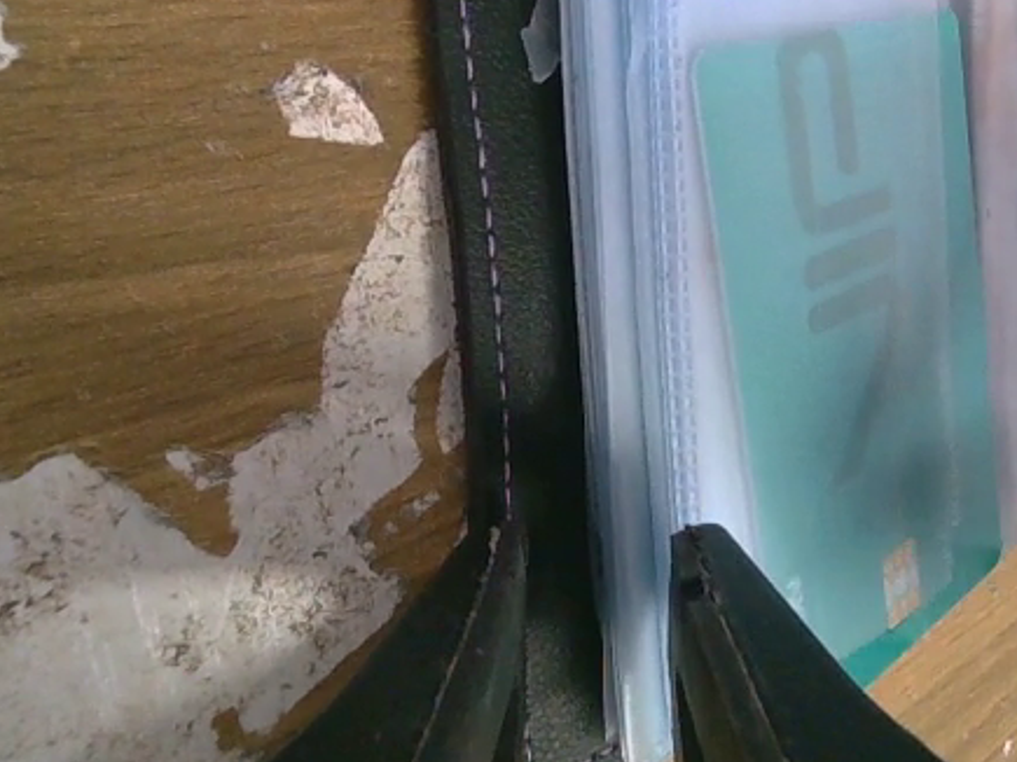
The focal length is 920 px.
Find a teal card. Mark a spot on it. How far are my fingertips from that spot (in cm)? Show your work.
Where the fingertips would meet: at (597, 584), depth: about 9.5 cm
Teal card: at (835, 129), depth: about 10.8 cm
Ahead = object depth - fingertip depth = 10.8 - 9.5 = 1.3 cm
Right of the fingertips: about 2.8 cm
Down from the fingertips: about -4.9 cm
Total distance = sqrt(ahead^2 + right^2 + down^2) = sqrt(1.3^2 + 2.8^2 + (-4.9)^2) = 5.8 cm
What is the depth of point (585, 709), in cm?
10.2
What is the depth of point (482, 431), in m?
0.094
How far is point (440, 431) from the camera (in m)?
0.095
